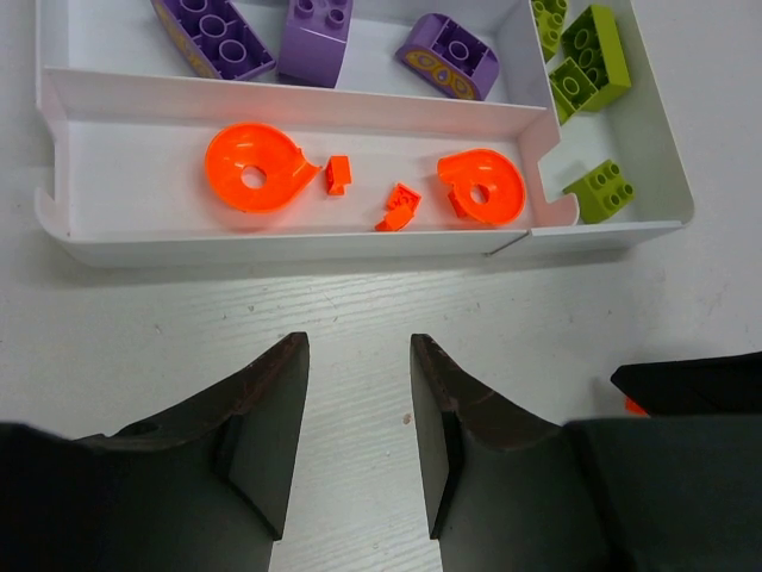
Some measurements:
real length of the lego at <441, 50>:
2 inches
the white plastic tray at <133, 122> to the lego at <441, 50> dist:
7 inches
farther target (the white plastic tray at <133, 122>, the lego at <441, 50>):
the lego
